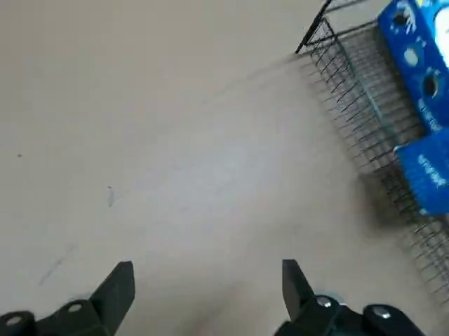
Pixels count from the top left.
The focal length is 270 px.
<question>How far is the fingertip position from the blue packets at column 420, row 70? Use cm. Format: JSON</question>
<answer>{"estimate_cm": 32.0}</answer>
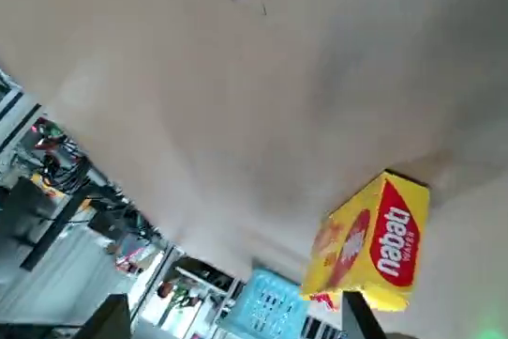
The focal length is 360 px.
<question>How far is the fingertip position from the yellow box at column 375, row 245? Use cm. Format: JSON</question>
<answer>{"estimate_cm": 12.7}</answer>
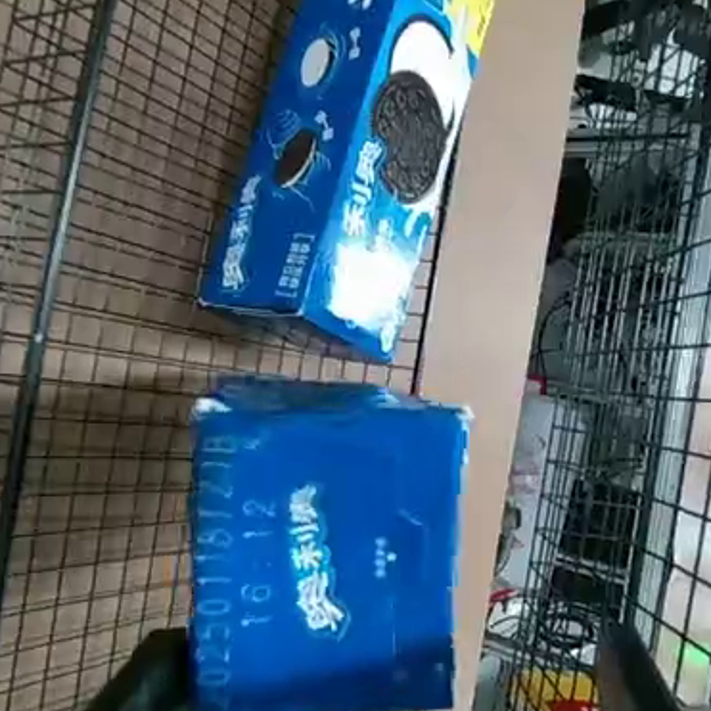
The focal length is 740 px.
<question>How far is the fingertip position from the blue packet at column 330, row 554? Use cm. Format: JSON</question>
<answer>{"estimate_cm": 3.5}</answer>
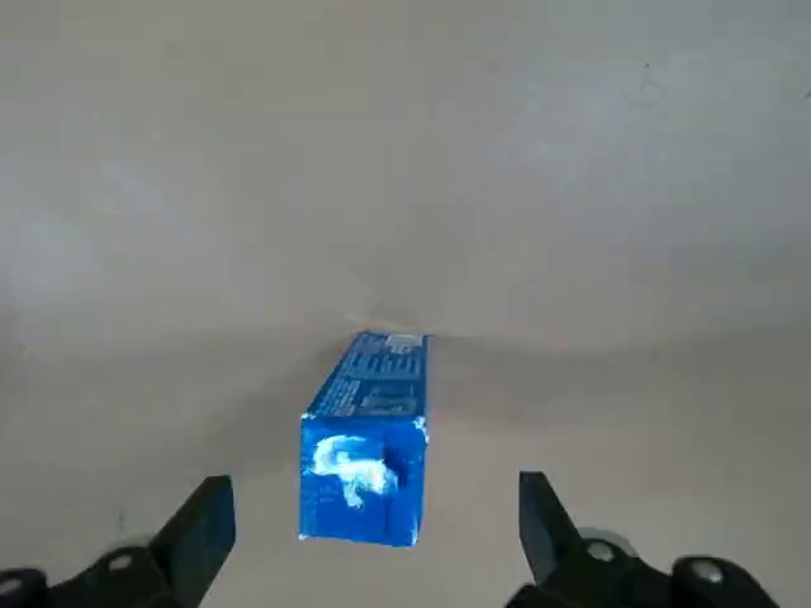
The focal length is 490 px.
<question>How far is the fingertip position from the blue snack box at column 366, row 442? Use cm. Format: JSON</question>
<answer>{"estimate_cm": 5.9}</answer>
